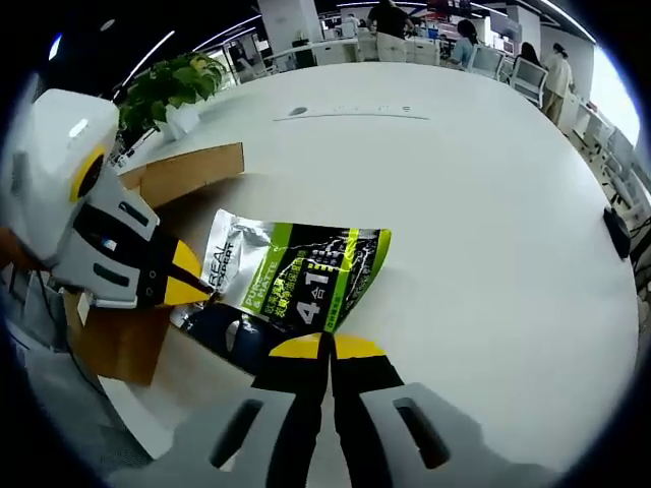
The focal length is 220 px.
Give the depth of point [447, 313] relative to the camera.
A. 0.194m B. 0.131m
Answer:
B
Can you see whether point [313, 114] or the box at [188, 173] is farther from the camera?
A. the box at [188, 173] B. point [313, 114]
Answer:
B
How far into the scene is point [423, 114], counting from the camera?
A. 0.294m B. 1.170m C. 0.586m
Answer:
A
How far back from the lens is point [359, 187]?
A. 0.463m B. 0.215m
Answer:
B
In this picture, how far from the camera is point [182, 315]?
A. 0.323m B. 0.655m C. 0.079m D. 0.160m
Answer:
D
